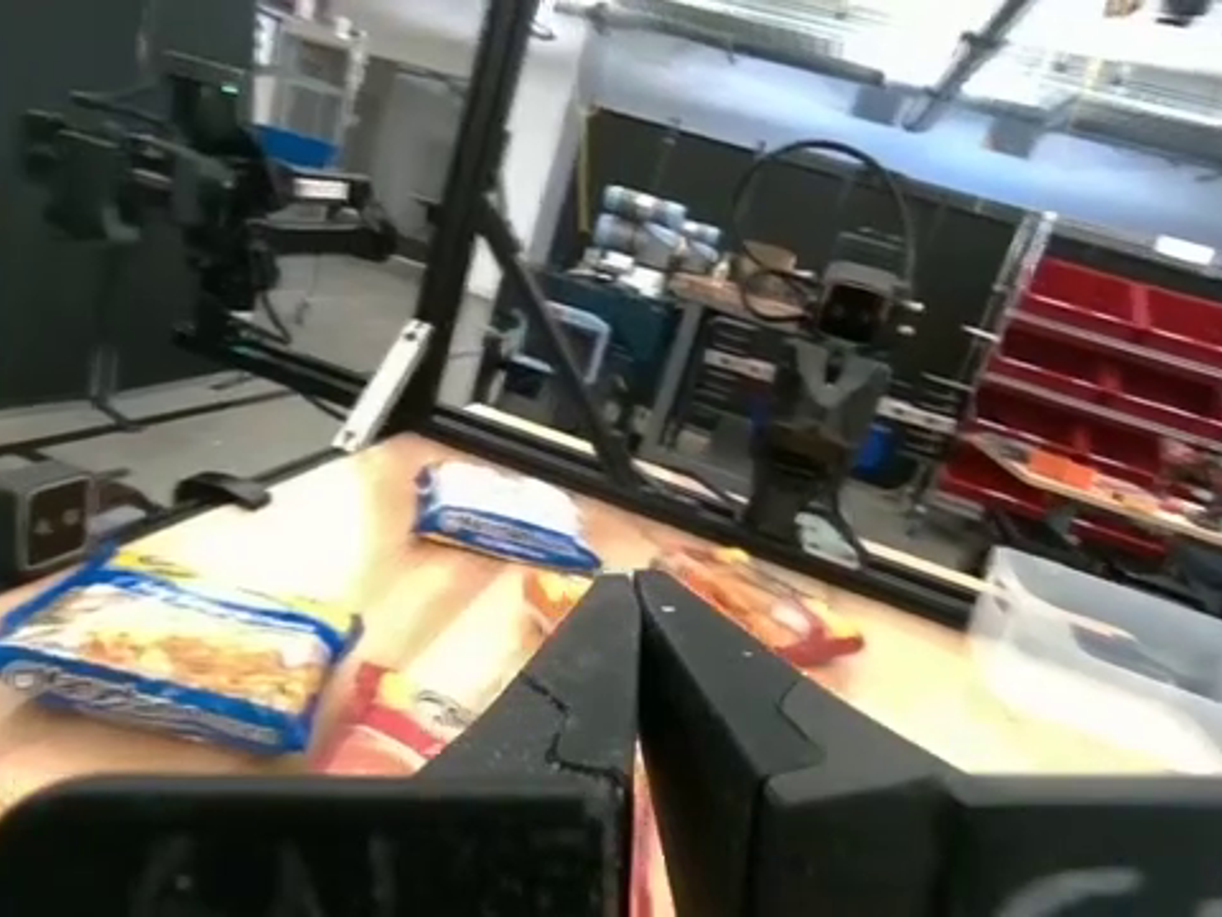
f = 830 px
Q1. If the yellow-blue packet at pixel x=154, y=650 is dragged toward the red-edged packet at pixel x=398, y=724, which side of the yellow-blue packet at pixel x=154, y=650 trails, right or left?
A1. left

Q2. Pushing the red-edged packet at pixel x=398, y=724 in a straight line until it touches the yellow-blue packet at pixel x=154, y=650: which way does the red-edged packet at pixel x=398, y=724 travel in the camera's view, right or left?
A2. left

